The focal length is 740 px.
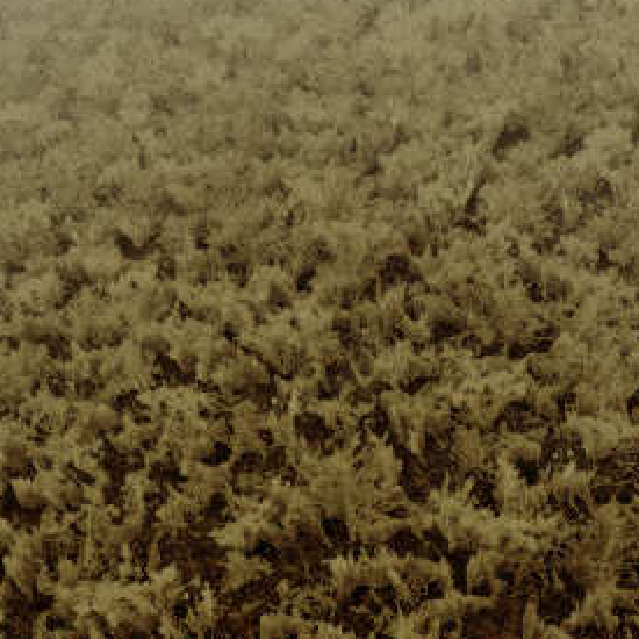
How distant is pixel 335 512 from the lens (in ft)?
17.4

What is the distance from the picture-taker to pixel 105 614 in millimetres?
4663

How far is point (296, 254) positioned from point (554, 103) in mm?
3064

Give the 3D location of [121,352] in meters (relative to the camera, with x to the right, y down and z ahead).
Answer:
(-1.71, 0.27, 6.20)

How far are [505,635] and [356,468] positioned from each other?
138 centimetres

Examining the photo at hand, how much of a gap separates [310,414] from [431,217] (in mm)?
2343

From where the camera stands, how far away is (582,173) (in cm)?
739

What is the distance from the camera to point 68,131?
929cm

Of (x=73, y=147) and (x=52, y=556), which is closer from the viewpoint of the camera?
(x=52, y=556)

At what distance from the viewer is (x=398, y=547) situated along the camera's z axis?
5226mm

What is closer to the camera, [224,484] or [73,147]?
[224,484]

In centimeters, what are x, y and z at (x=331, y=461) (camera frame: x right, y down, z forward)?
(2, 89, 495)

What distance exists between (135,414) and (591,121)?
17.6 feet

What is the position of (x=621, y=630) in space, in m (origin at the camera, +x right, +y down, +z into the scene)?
(1.64, 1.75, 4.84)

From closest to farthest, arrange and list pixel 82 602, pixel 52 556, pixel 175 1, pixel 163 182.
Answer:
pixel 82 602 → pixel 52 556 → pixel 163 182 → pixel 175 1

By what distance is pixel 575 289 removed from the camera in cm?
604

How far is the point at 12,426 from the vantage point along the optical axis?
18.6ft

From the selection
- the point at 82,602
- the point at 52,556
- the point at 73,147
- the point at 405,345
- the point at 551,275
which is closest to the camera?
the point at 82,602

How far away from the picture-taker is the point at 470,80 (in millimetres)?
8471

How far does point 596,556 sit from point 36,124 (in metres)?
7.39

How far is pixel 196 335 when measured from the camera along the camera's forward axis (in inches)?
245

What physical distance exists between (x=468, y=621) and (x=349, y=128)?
474 centimetres

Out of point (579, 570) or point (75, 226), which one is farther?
point (75, 226)
